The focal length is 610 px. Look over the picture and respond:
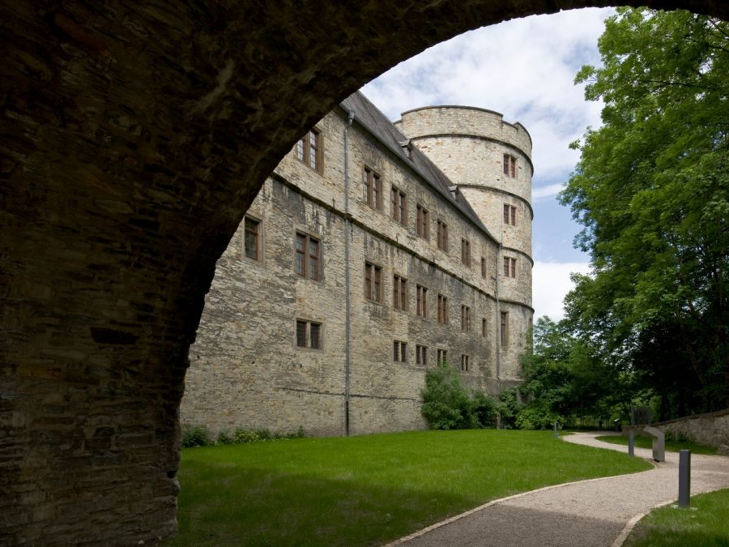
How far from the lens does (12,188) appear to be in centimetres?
473

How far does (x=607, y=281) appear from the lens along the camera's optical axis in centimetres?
2122

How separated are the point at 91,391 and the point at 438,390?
21799mm

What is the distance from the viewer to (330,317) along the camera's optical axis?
63.8 ft

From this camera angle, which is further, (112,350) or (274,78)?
(112,350)

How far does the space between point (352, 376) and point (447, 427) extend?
754cm

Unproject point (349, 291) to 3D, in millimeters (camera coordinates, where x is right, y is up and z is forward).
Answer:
(-502, -603, 20624)

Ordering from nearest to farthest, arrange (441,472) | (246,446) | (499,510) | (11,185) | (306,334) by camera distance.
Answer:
1. (11,185)
2. (499,510)
3. (441,472)
4. (246,446)
5. (306,334)

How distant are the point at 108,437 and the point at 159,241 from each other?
1.94m

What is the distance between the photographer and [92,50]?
173 inches

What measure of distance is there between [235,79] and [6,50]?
156 centimetres

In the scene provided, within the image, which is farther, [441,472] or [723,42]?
[723,42]

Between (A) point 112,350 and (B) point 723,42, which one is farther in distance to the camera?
(B) point 723,42

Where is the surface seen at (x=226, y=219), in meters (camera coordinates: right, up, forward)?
(-1.36, 0.54, 6.04)

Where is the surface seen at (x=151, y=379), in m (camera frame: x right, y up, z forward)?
(-2.18, -1.08, 6.26)

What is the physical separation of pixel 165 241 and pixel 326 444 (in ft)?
33.6

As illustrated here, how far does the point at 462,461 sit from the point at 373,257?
11.2 metres

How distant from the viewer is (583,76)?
17.5m

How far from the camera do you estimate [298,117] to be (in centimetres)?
542

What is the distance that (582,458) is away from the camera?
43.9ft

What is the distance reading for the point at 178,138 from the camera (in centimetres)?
519

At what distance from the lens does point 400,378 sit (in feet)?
78.5

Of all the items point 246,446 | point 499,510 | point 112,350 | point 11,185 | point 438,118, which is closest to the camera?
point 11,185
